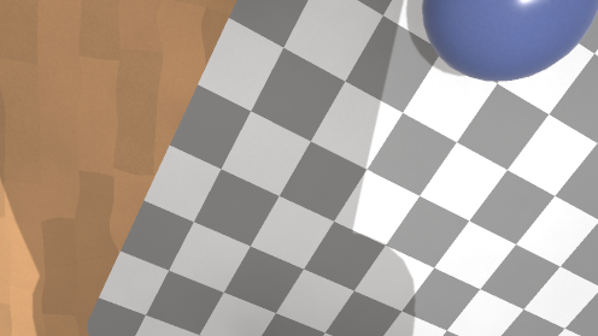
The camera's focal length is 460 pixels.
camera to the ball at <509, 16> distance pls
Answer in cm.

~10.2 centimeters

Please tell me whether the spot at <475, 235> or the spot at <100, 125> is farther from the camera.

the spot at <475, 235>

I want to know how far the spot at <311, 322> is from the camera. Answer in cm.

~17.2 centimeters

what is distance of the spot at <417, 298> to the camera
Answer in cm.

~17.3 centimeters

I'd like the distance from the camera to the spot at <537, 305>. Answer in cm.

~18.0 centimeters

How long would a straight line from the ball at <509, 16> to the spot at <311, 322> be, in cm?

~12.2 centimeters

